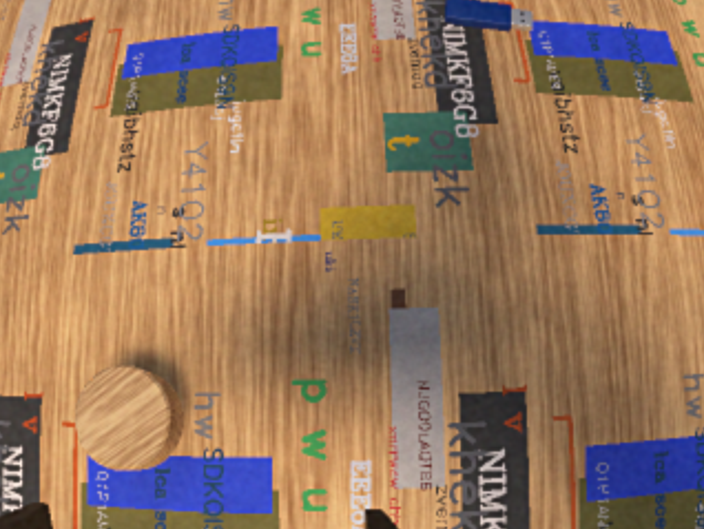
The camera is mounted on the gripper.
farther from camera: the cylinder located at [129, 419] or the USB stick located at [485, 14]? Answer in a sentence. -> Of the cylinder located at [129, 419] and the USB stick located at [485, 14], the one farther from the camera is the USB stick.
How far from the camera would you say the surface at [678, 102] is? [centimetres] Answer in a sentence. -> The surface at [678, 102] lies at roughly 29.7 cm from the camera.
Which is closest to the camera between the surface at [153, 322] and the surface at [60, 85]? Answer in a sentence. -> Checking the surface at [153, 322] against the surface at [60, 85], the one with less depth is the surface at [153, 322].
Depth reading at the surface at [262, 189]? [centimetres] Answer in a sentence. -> The surface at [262, 189] has a depth from the camera of 28.9 cm.
What distance separates the surface at [676, 279] from the camera? [centimetres] Tell me briefly. -> The depth of the surface at [676, 279] is 26.7 cm.
camera to the surface at [235, 109] distance pls
[centimetres] Answer in a sentence. -> The camera sees the surface at [235, 109] at a depth of 30.3 cm.
Calculate the distance from the surface at [235, 109] to the cylinder located at [129, 419]. [centimetres] Answer in a sentence. -> A straight line from the surface at [235, 109] to the cylinder located at [129, 419] would be 16.2 cm long.
What's the distance to the surface at [589, 118] from the camera position? [centimetres] Answer in a sentence. -> From the viewpoint of this photo, the surface at [589, 118] is 29.4 cm away.
